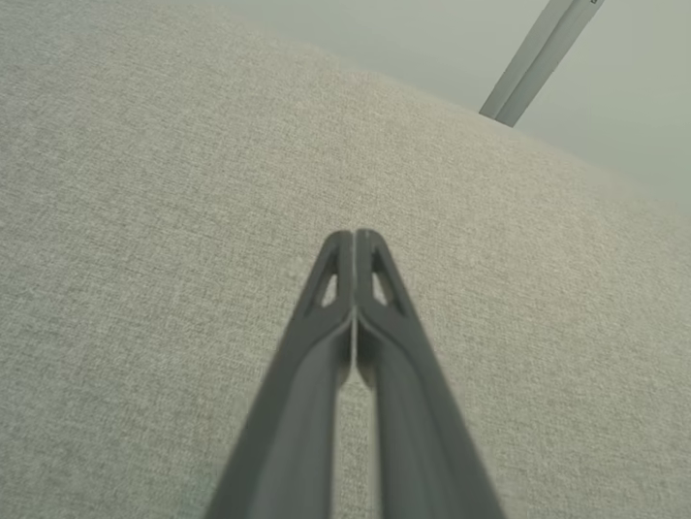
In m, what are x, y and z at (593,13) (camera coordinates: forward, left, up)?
(0.613, -0.340, 0.336)

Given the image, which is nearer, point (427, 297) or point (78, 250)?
point (78, 250)

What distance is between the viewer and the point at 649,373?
0.865 ft

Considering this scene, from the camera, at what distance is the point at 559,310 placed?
267 millimetres

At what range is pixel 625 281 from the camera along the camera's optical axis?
315mm

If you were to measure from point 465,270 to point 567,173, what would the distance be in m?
0.211

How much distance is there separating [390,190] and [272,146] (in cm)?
7.4

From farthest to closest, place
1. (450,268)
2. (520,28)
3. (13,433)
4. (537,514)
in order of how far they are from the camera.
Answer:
(520,28) → (450,268) → (537,514) → (13,433)

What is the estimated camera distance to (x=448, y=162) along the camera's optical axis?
0.330 meters

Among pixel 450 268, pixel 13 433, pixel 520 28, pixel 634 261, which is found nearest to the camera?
pixel 13 433

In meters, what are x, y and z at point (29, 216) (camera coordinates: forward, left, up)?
(0.182, 0.124, 0.017)

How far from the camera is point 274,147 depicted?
0.868ft

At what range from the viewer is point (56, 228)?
0.183 meters

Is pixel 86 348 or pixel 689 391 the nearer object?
pixel 86 348

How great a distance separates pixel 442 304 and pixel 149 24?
0.266 metres

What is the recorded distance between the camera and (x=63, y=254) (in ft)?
0.583

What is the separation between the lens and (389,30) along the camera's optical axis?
0.661m

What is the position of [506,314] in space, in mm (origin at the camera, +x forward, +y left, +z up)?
(249, -84, -29)

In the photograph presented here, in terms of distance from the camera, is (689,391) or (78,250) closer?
(78,250)

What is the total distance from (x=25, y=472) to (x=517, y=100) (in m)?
0.757

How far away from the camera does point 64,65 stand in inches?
9.64

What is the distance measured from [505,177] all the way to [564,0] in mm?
431

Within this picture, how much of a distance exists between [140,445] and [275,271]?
3.41 inches
